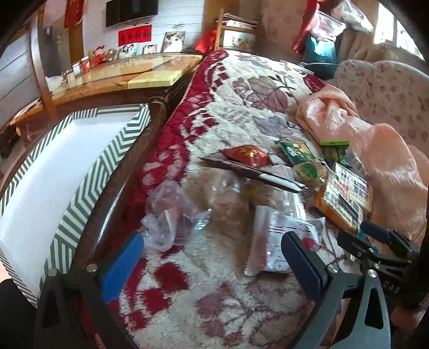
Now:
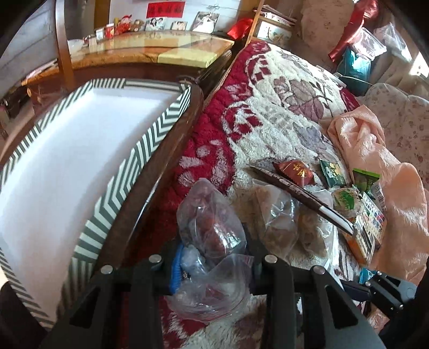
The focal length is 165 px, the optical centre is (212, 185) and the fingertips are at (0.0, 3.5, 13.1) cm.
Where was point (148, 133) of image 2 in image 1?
[110, 146]
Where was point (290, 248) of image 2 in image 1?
[243, 220]
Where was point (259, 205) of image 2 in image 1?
[204, 187]
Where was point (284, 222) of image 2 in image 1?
[229, 196]
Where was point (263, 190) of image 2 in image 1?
[206, 174]
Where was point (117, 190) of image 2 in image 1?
[88, 190]
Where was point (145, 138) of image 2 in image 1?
[108, 150]
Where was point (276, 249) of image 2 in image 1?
[228, 224]
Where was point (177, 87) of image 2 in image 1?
[138, 106]
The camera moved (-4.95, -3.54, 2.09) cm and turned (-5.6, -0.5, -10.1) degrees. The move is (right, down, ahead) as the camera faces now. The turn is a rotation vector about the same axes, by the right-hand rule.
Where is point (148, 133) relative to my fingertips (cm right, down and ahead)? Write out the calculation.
Match in image 1: (110, 146)
Lens distortion: too large to triangulate
Estimated depth ≈ 14.3 cm
Right of the camera ≈ -6.1 cm
Down from the camera ≈ -4.9 cm
From the fingertips = (right, down, depth) − fingertips = (-6.1, -4.9, 14.3) − (0.0, 3.5, 13.1) = (-6.1, -8.4, 1.2) cm
Would the fingertips close on that exact spot? no
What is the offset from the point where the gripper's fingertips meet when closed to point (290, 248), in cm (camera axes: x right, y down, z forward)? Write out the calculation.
Match in image 1: (243, 220)
Lens distortion: too large to triangulate
Estimated depth ≈ 13.9 cm
Right of the camera ≈ 7.6 cm
Down from the camera ≈ 6.1 cm
From the fingertips = (right, down, depth) − fingertips = (7.6, 6.1, 13.9) − (0.0, 3.5, 13.1) = (7.6, 2.6, 0.8) cm
Would the fingertips close on that exact spot? no
